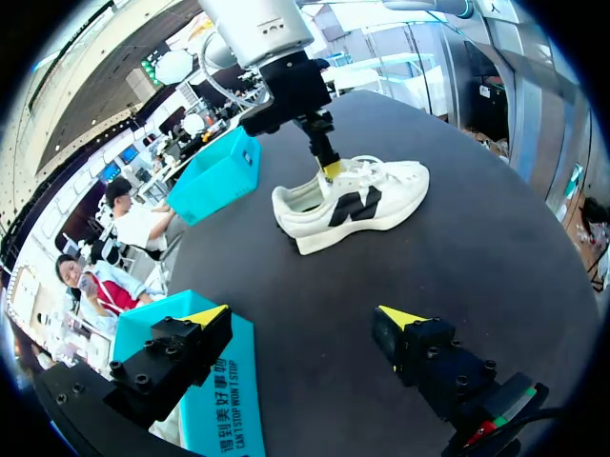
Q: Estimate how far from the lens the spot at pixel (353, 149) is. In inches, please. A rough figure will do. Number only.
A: 21
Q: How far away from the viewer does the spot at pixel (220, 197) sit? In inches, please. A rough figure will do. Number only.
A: 24
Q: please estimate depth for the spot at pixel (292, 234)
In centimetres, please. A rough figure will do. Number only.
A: 33
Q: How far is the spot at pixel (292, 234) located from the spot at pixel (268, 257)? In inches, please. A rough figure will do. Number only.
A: 4
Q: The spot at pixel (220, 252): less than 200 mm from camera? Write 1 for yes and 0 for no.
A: 0
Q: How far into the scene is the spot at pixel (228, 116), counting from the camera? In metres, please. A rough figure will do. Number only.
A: 4.68
